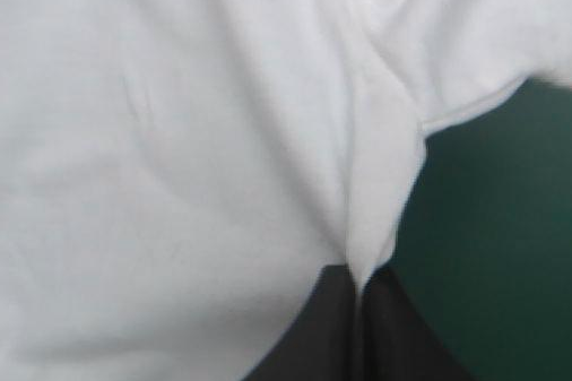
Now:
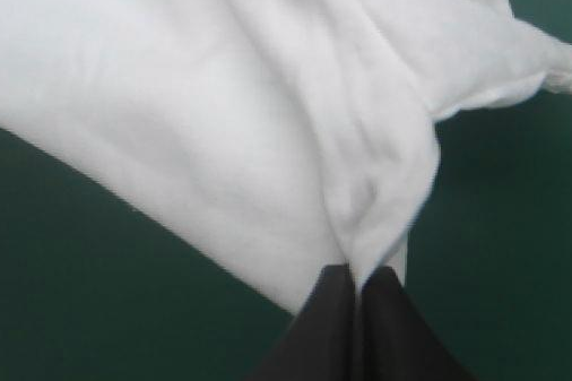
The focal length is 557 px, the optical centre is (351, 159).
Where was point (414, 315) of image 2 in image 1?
on the gripper
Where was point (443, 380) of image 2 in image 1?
on the gripper
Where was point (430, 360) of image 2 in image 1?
on the gripper
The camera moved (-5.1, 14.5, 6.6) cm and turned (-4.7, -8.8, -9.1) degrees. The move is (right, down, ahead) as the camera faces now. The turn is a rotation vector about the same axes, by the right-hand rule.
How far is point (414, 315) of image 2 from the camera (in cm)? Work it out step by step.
In image 1: it moves with the camera, so can't triangulate
Depth ≈ 9.6 cm
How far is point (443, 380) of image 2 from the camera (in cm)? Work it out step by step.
In image 1: it moves with the camera, so can't triangulate
Depth ≈ 7.7 cm
